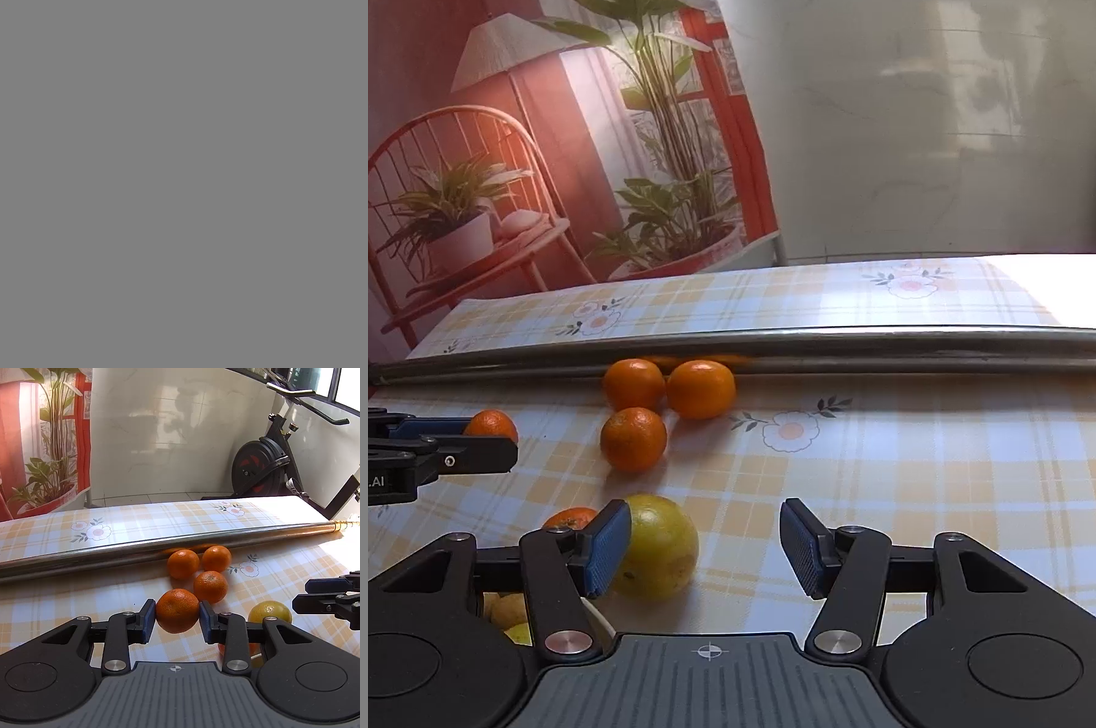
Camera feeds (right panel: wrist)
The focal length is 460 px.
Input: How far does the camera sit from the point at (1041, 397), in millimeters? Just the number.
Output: 216
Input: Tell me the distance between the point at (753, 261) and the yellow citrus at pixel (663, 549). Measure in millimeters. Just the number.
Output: 1088
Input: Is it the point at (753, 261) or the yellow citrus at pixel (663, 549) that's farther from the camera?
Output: point at (753, 261)
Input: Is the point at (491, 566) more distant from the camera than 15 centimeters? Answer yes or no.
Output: No.
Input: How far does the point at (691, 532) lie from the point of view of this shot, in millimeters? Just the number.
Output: 181
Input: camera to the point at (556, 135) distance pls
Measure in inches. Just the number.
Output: 31.4
